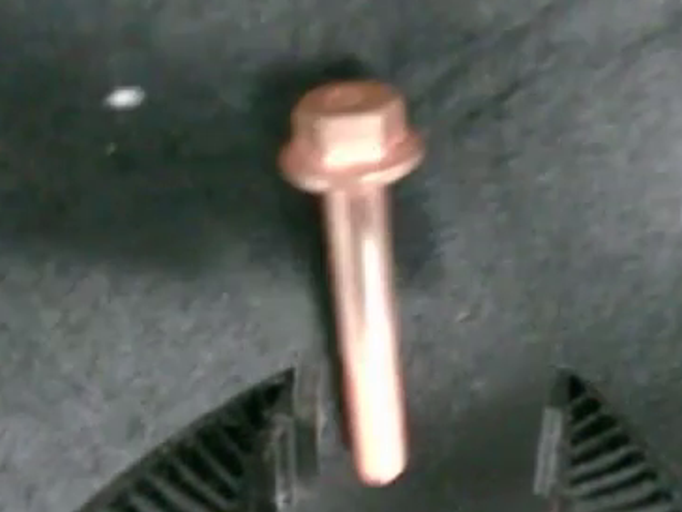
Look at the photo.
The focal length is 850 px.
Prompt: what is distance between the spot at pixel x=55, y=122 and the spot at pixel x=229, y=79
1) 0.5 inches
2) 2.3 inches
3) 1.1 inches
Response: 3

Prompt: The spot at pixel x=355, y=6 is how far from the camera?
1) 4.7 inches
2) 6.6 inches
Response: 1

Prompt: I need to know: is the spot at pixel x=44, y=392 nearer the camera than the spot at pixel x=415, y=240 is?
1) No
2) Yes
Response: 1

Prompt: Does the camera see the spot at pixel x=296, y=344 from a shorter distance than the spot at pixel x=229, y=79?
1) Yes
2) No
Response: 2

Prompt: How far does the spot at pixel x=677, y=347 lie from the point of view of this shot?
1) 5.6 inches
2) 10.6 inches
Response: 1

Prompt: What's the z-distance of the spot at pixel x=55, y=122 from the camera?
1) 3.6 inches
2) 5.1 inches
3) 7.4 inches
Response: 2

